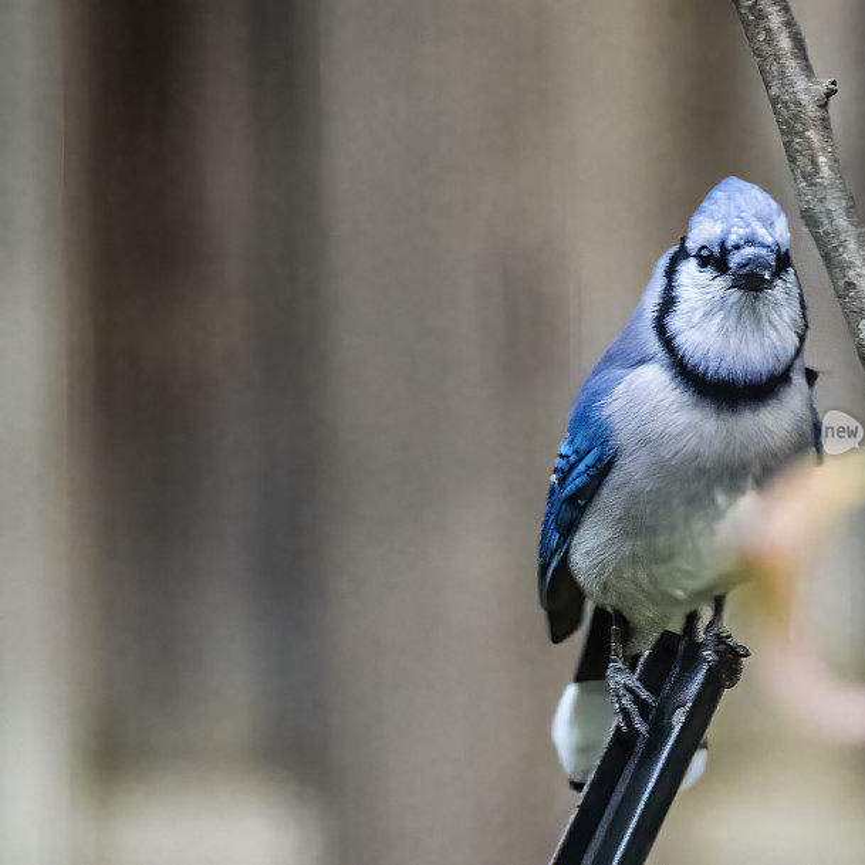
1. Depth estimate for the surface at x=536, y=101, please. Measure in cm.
It's roughly 77.5 centimetres from the lens.
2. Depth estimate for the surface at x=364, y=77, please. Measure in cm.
It's roughly 79.5 centimetres from the lens.
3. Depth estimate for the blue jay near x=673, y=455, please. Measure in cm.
It's roughly 63.2 centimetres from the lens.
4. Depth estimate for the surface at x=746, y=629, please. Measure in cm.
It's roughly 65.9 centimetres from the lens.
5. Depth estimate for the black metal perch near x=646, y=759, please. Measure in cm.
It's roughly 61.7 centimetres from the lens.
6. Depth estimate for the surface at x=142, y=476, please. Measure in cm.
It's roughly 84.7 centimetres from the lens.
